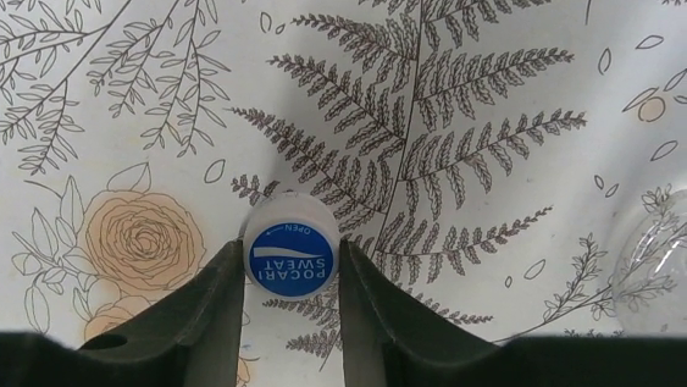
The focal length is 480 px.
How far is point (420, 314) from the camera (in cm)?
8.9
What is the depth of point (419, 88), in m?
0.136
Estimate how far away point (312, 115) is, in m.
0.140
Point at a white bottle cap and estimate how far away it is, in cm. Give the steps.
Position in the image: (292, 233)
Opposite edges: (291, 192), (291, 299)
Apparent size = 299 - 192 = 107 px
Actual size: about 3.2 cm
Distance = focal length * actual size / apparent size = 480 * 3.2 / 107 = 14.4 cm
